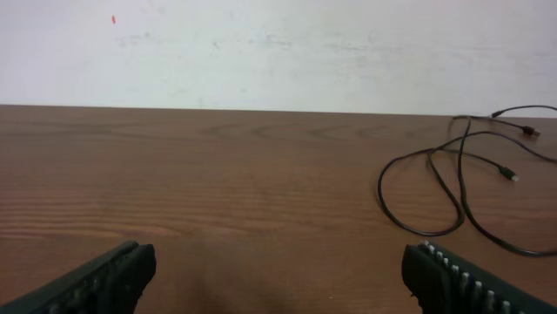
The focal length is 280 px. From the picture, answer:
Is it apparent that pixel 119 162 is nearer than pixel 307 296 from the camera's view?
No

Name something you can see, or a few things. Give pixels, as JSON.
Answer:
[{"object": "cable", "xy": [436, 230]}]

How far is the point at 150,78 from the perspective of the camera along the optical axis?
1.793 feet

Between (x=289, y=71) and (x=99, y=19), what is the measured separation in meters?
0.350

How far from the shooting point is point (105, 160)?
0.419 m

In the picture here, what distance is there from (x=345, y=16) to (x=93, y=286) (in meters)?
0.581

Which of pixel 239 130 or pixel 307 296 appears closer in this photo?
pixel 307 296

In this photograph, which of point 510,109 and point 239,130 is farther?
point 510,109

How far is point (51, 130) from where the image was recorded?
48.2 cm

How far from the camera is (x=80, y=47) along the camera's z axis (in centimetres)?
50.4

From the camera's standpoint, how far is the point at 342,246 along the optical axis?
314 millimetres

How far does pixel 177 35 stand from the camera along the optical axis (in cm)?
51.4

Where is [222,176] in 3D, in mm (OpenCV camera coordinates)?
(-83, 27, 406)

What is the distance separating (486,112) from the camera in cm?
69.1

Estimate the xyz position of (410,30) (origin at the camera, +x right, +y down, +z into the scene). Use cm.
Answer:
(26.0, -25.6, 56.3)

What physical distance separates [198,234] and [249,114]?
32.8 cm

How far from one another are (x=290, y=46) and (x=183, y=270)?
0.441m

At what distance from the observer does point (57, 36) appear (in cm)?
49.1
